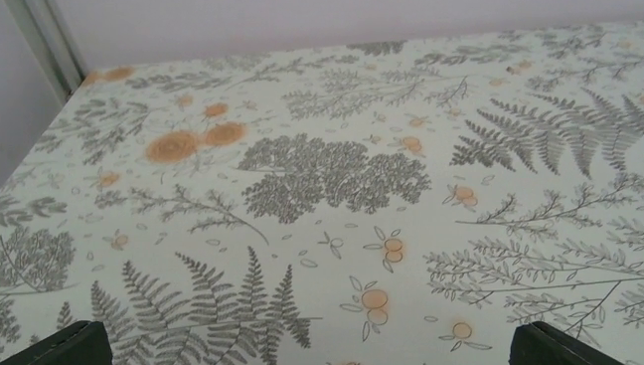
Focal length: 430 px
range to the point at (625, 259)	22cm
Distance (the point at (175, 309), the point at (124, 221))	8cm
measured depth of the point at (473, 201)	26cm
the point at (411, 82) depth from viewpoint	37cm
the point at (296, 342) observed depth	20cm
